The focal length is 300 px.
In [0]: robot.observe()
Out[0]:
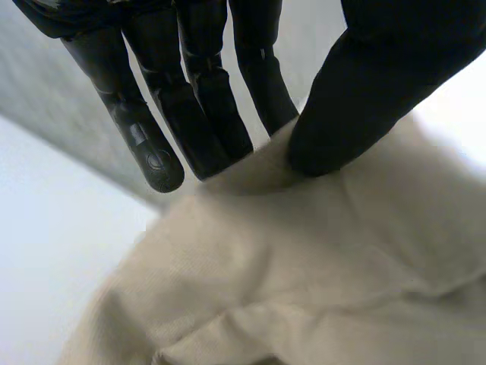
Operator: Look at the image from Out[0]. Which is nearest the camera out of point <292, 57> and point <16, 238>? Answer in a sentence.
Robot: In the depth comparison of point <292, 57> and point <16, 238>, the closer one is point <16, 238>.
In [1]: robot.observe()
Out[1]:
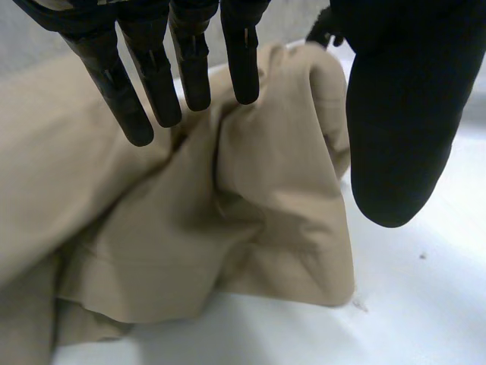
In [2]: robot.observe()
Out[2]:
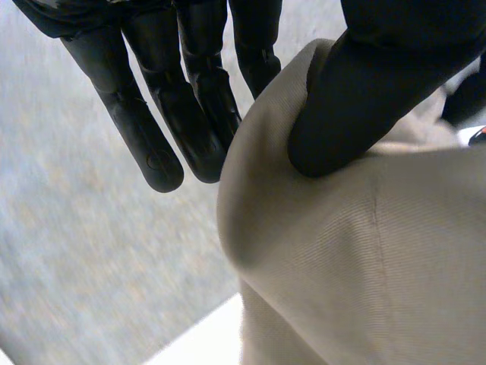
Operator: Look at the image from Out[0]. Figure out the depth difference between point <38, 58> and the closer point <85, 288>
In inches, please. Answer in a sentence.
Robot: Taking point <85, 288> as the reference, point <38, 58> is farther away by 2.6 inches.
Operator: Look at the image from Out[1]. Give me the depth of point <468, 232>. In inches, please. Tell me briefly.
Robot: The distance from the camera to point <468, 232> is 11.9 inches.
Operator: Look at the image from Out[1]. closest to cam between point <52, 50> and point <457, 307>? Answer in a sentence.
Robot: Of the two, point <52, 50> and point <457, 307>, the one nearest the camera is point <457, 307>.
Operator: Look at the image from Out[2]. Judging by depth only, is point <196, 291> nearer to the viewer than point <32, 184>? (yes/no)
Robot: No.
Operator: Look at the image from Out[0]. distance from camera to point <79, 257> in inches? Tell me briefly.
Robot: Point <79, 257> has a depth from the camera of 16.8 inches.
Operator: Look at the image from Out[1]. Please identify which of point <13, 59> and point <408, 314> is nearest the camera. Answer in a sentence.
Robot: Checking point <13, 59> against point <408, 314>, the one with less depth is point <408, 314>.
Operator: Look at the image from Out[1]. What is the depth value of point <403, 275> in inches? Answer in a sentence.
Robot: From the look of it, point <403, 275> is 11.7 inches from the camera.
